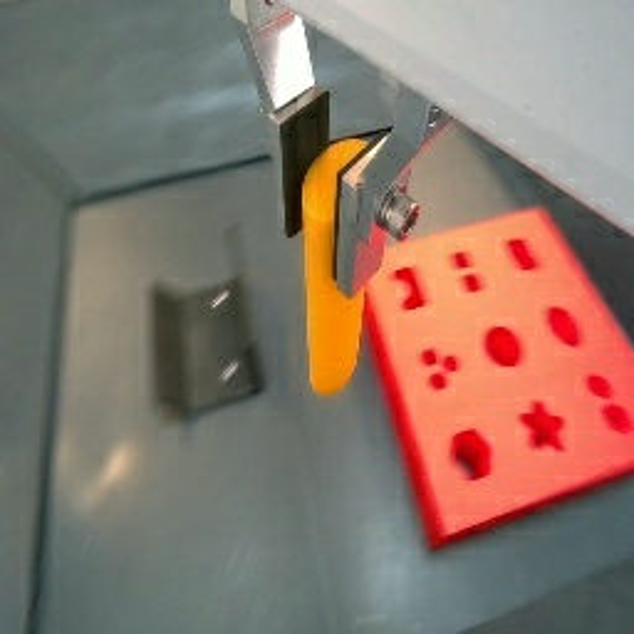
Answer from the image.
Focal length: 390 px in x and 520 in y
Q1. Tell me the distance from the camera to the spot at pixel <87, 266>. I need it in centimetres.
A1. 49.9 cm

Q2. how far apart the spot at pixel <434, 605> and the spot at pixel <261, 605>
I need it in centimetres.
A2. 14.9 cm

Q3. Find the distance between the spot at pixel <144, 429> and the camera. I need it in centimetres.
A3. 40.2 cm

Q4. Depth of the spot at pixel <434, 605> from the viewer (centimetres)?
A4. 32.8 cm

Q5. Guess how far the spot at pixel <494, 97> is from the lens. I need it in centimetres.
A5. 6.1 cm

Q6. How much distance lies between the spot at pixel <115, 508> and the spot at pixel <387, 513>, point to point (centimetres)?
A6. 26.0 cm

